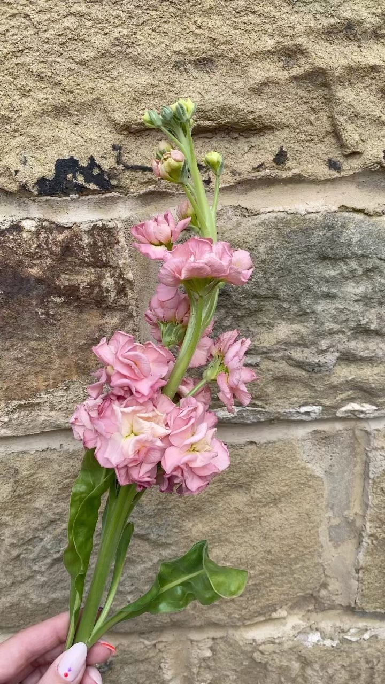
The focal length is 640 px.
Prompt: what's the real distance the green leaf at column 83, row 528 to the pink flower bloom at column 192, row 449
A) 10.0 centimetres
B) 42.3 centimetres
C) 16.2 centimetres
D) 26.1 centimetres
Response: A)

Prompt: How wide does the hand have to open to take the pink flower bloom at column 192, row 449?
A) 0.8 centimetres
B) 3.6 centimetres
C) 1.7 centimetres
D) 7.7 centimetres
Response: B)

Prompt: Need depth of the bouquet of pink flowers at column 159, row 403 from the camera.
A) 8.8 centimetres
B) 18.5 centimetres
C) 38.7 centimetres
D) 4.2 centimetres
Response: C)

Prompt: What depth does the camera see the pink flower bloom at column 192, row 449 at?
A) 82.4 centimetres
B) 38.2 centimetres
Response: B)

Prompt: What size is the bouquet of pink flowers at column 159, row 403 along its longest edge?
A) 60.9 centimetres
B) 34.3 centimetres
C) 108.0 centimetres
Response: B)

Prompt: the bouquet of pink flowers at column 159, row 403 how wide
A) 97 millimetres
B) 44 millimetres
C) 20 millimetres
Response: A)

